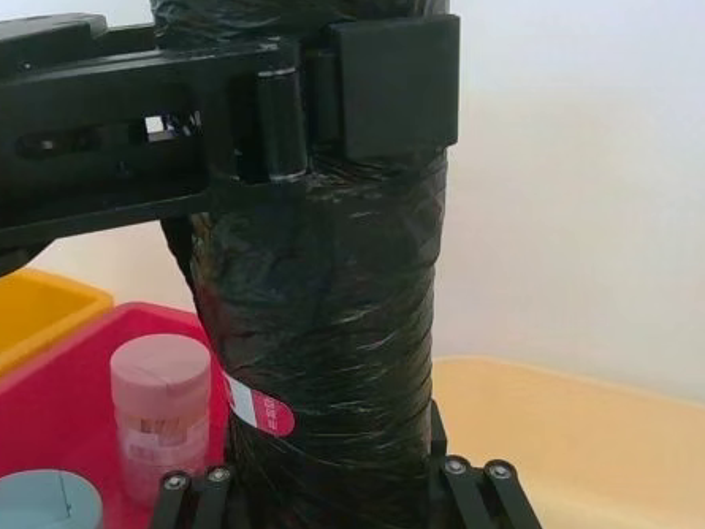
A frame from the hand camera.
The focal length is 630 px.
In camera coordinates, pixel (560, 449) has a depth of 0.356 meters.
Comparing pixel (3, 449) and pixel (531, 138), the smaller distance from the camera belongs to pixel (3, 449).
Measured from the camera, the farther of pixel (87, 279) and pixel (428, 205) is pixel (87, 279).
